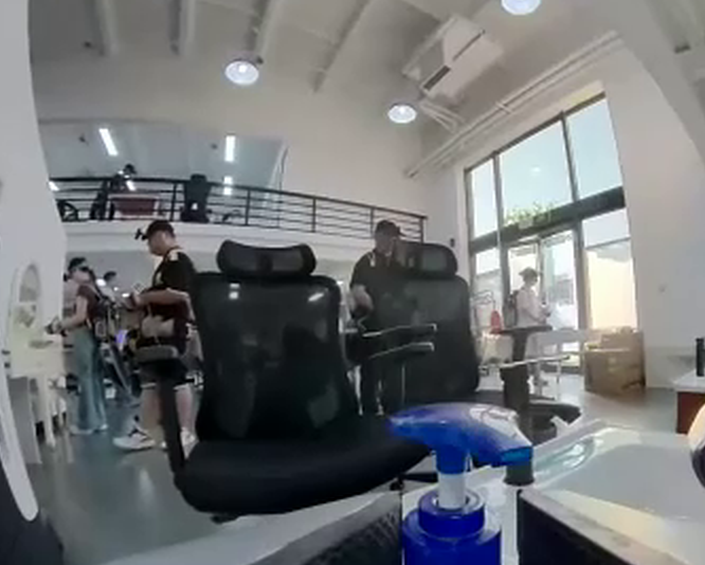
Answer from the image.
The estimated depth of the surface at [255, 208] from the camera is 6.4 m.
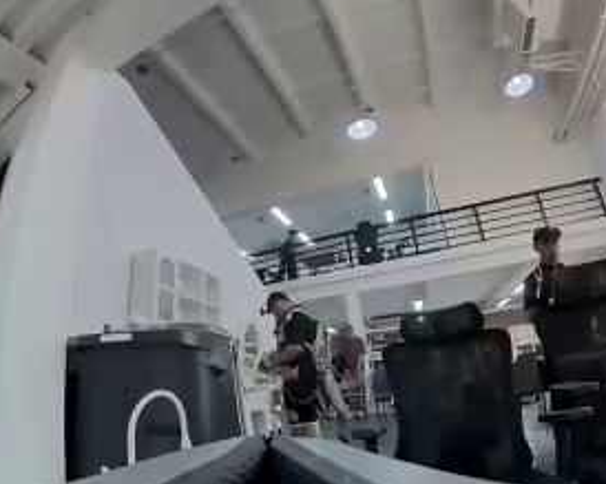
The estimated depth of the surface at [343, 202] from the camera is 7.5 m.
